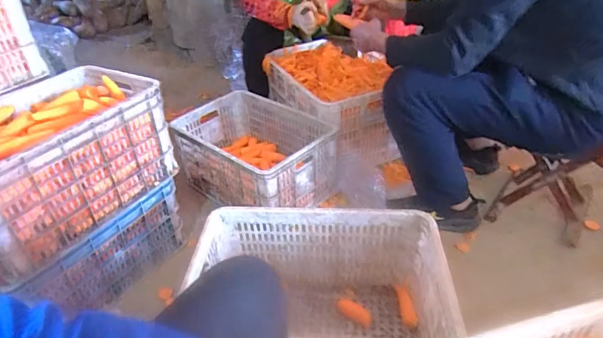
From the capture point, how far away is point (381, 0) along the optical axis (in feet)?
4.590

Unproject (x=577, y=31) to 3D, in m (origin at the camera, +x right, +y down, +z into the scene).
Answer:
(0.577, -0.289, 0.925)

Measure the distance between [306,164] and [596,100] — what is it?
2.391ft

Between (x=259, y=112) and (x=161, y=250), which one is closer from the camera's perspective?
(x=161, y=250)

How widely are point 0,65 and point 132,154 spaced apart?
1.477ft

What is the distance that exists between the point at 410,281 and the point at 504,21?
654 millimetres

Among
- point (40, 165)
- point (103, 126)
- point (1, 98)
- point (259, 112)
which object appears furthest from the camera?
point (259, 112)

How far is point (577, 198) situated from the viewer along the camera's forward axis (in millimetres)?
1402

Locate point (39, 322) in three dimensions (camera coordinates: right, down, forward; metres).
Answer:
(-0.242, 0.142, 0.339)

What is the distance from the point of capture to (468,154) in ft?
5.039

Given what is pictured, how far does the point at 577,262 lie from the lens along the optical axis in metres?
1.304

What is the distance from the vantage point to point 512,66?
100.7 centimetres

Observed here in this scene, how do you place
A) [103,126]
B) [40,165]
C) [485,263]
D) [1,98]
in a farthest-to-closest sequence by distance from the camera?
[485,263], [1,98], [103,126], [40,165]

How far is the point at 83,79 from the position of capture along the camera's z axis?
112.1 cm

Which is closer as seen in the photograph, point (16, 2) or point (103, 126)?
point (103, 126)

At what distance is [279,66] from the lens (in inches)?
64.10

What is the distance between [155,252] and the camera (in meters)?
1.168

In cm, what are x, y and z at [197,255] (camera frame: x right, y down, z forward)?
(-23.2, 19.2, 85.1)

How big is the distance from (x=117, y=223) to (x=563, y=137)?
1.182 m

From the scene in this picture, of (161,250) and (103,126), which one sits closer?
(103,126)

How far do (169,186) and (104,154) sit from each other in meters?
0.246

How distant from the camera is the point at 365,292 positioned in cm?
109.4

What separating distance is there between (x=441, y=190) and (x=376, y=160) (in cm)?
41.3
